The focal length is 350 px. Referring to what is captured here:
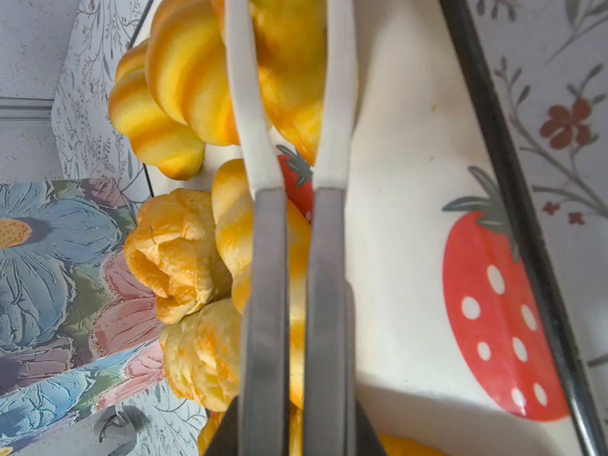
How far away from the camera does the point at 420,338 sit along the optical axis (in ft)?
0.482

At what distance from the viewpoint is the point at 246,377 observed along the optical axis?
0.223ft

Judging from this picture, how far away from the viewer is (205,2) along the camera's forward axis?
164 mm

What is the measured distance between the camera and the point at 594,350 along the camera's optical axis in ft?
0.353

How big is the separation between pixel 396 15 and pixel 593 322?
11.5 centimetres

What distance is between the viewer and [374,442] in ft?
0.252

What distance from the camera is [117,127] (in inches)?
8.94

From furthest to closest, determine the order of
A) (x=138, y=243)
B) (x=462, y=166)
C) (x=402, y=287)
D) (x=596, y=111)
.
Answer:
(x=138, y=243), (x=402, y=287), (x=462, y=166), (x=596, y=111)

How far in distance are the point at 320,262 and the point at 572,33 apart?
95mm

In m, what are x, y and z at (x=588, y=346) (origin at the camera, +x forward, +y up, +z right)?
(0.109, -0.033, 0.086)

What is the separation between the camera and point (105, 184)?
416mm

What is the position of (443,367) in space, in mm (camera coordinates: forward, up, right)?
(142, -52, 55)

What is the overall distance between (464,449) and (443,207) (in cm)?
9.0

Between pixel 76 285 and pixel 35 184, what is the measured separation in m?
0.136

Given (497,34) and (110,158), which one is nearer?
(497,34)

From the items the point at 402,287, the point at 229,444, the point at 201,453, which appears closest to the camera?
the point at 229,444

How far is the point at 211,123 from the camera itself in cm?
17.5

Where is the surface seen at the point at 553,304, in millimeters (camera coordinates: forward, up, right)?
(99, -20, 69)

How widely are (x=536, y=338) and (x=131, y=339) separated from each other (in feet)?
0.982

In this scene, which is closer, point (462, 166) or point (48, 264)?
point (462, 166)

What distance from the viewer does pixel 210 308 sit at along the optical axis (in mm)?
211

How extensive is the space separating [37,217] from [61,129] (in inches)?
13.08
